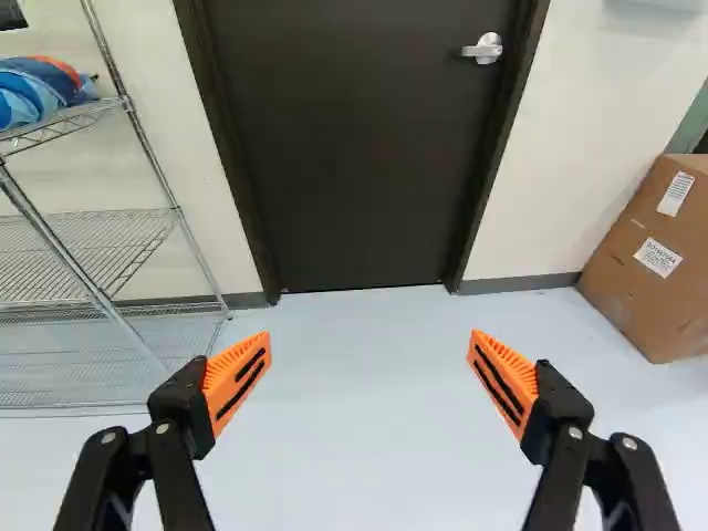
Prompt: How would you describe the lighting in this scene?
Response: Bright and fairly even

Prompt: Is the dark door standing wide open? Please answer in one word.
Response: No

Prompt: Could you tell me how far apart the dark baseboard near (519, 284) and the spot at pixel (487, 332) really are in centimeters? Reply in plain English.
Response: I'd say 38.0 cm.

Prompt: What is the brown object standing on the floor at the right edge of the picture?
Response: A cardboard box

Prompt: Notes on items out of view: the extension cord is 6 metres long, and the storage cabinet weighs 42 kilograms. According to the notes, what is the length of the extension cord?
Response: The extension cord is 6 metres long.

